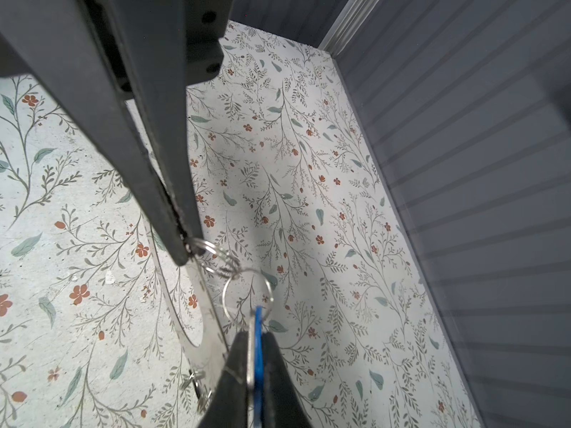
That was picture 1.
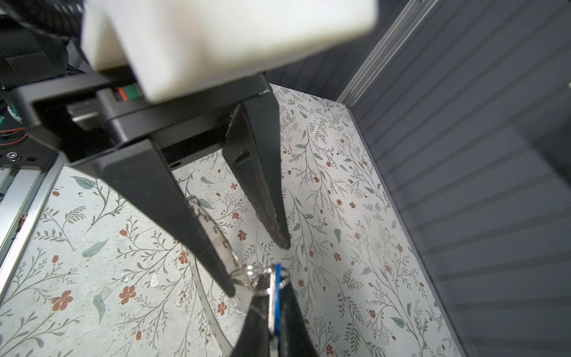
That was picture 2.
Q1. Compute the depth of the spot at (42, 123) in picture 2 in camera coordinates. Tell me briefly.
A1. Close to 6.8 centimeters.

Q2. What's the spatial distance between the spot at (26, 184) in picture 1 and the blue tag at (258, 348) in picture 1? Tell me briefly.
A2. Close to 33.8 centimeters.

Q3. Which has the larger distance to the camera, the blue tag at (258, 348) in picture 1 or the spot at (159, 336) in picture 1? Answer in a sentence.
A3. The spot at (159, 336) in picture 1 is deeper.

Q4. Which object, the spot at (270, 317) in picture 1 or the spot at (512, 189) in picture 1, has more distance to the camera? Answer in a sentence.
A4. I'd go with the spot at (512, 189) in picture 1.

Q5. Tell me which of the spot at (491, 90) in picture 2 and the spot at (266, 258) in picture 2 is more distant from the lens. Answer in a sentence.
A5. It's the spot at (491, 90) in picture 2.

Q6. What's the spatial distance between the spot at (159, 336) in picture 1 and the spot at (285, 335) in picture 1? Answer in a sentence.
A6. It comes to 16.7 centimeters.

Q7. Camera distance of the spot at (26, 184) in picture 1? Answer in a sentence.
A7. I'd say 24.0 centimeters.

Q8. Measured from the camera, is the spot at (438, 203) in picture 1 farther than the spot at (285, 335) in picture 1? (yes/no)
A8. Yes.

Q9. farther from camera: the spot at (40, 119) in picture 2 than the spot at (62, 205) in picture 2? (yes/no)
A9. No.

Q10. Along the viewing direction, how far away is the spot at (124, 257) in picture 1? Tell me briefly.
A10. 26.9 centimeters from the camera.

